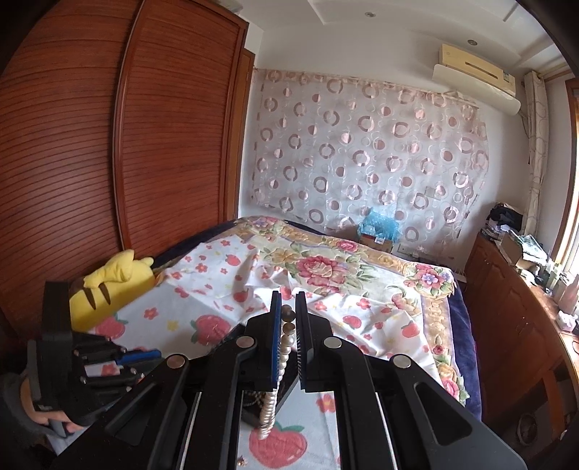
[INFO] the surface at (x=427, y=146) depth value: 1.52 m
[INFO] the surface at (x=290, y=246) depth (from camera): 1.34 m
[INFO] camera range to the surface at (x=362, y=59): 1.45 m
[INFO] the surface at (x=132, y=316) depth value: 0.38 m
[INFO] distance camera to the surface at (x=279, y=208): 2.34 m
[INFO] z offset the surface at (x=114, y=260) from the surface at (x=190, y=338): 0.19 m
